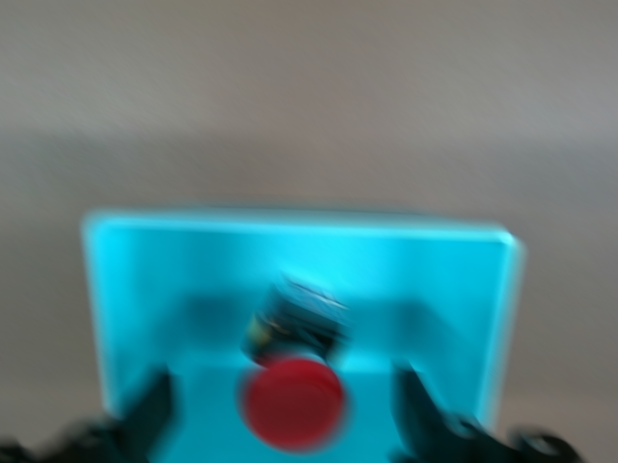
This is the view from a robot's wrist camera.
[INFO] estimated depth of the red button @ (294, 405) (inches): 5.0
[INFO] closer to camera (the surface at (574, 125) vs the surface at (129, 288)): surface at (129, 288)
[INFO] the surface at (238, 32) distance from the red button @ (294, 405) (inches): 6.3
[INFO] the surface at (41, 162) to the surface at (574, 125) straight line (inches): 10.5
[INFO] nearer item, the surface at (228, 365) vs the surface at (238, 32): surface at (238, 32)
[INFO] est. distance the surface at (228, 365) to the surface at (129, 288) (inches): 3.5
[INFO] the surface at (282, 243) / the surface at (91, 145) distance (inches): 4.2
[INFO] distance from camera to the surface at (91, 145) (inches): 7.3
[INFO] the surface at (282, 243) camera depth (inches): 7.7
